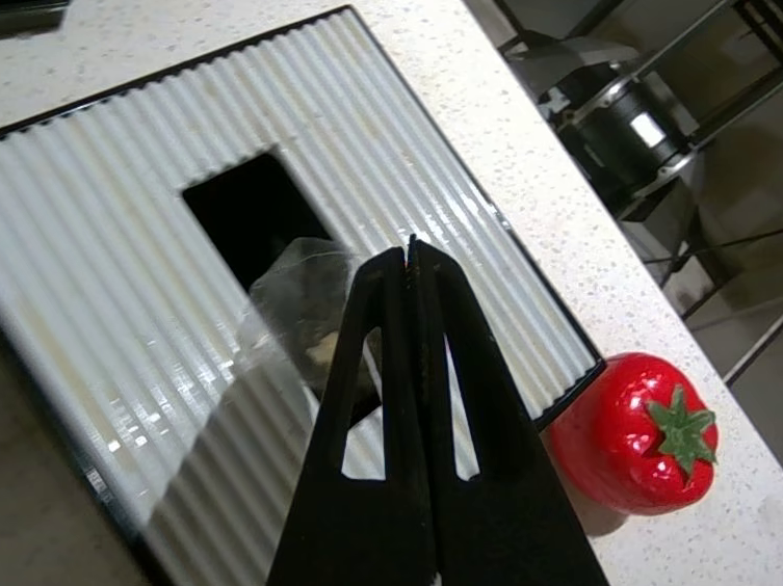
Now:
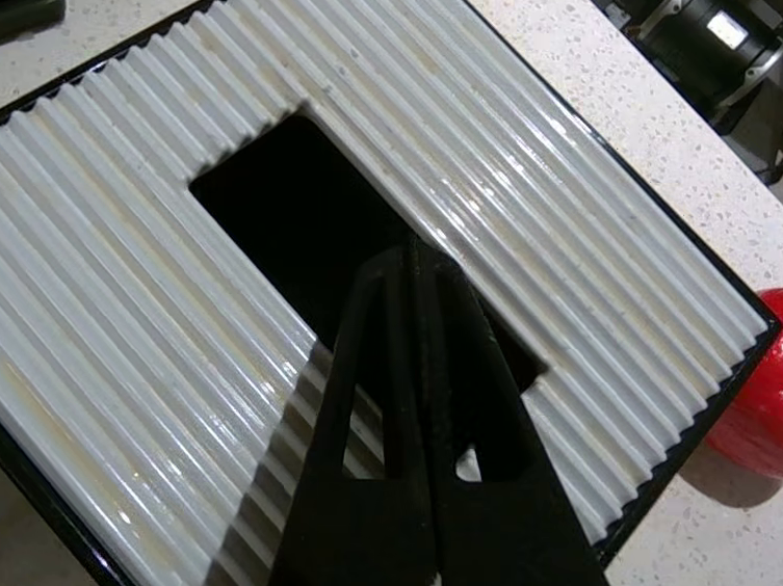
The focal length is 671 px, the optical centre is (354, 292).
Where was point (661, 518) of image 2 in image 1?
hidden
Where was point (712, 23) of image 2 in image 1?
[636, 121]
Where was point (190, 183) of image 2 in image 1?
[182, 192]
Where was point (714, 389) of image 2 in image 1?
[549, 403]
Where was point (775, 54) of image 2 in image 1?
[685, 158]
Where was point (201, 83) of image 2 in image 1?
[199, 118]
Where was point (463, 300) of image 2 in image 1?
on the gripper
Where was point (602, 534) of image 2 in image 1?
hidden
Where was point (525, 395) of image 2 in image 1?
hidden
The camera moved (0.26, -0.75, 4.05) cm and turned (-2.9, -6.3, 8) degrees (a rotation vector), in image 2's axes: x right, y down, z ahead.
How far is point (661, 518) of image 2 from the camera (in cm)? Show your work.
In image 1: hidden, so can't triangulate
Depth ~ 28.2 cm
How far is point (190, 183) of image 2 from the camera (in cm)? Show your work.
In image 1: (182, 192)
Lens distortion: small
Without the rotation = (182, 192) rotated by (2.9, 6.3, -8) degrees = (243, 179)
Shift in x = 243 - 190 = 53 px
Pixels from centre = 243 - 354 = -111 px
Depth = (focal length * move right - pixels from centre * move ahead) / shift = (671 * 0.26 - (-111) * 4.05) / 53 = (174.46 - (-449.55)) / 53 = 624.01 / 53 = 11.8 cm
